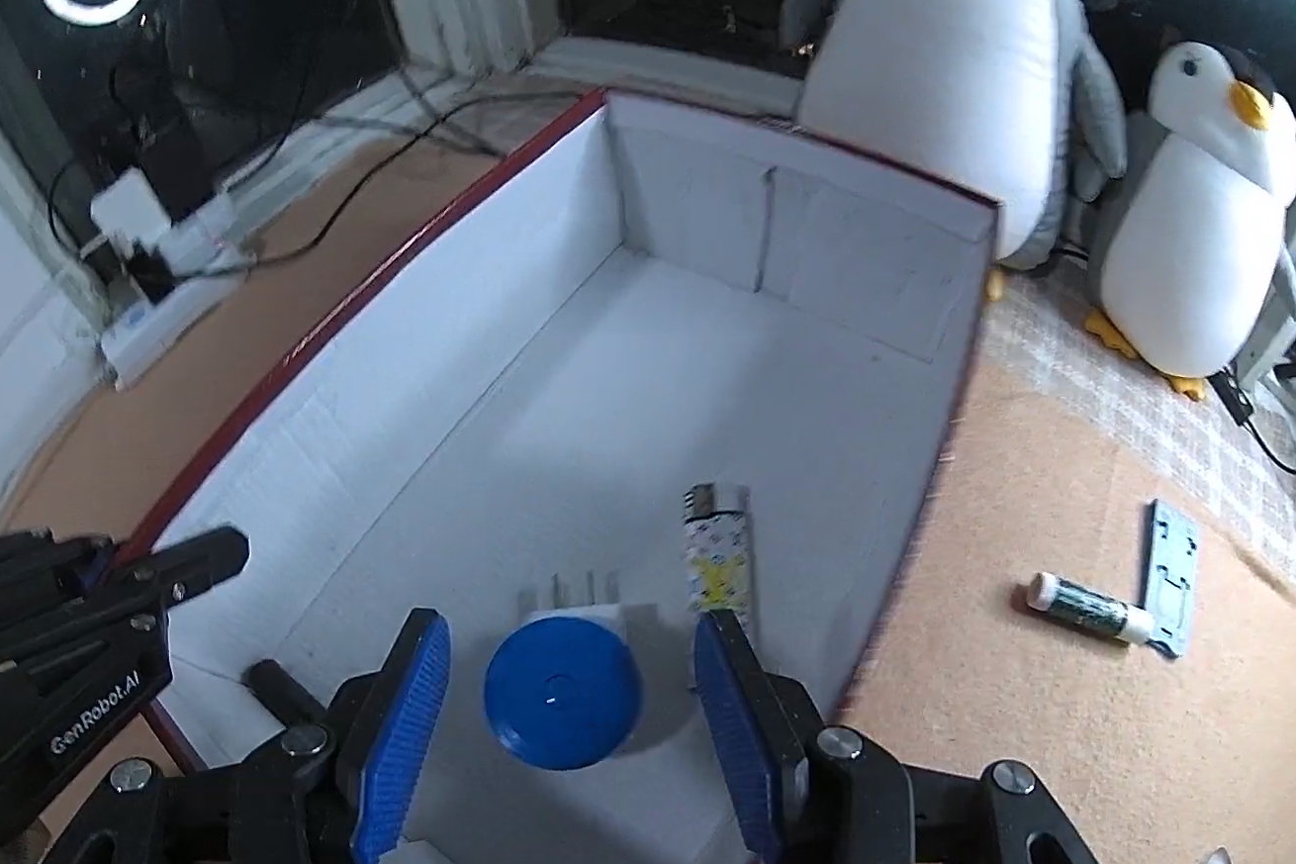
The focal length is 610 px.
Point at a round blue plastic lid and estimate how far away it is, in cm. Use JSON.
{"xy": [563, 696], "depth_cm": 17.8}
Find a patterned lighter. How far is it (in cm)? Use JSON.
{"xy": [716, 557], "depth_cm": 22.2}
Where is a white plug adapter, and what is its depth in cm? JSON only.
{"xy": [601, 616], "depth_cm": 20.4}
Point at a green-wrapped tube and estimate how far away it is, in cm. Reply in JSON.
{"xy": [1087, 602], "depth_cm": 18.1}
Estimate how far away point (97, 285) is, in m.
0.35
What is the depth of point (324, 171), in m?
0.45
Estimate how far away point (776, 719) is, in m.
0.08
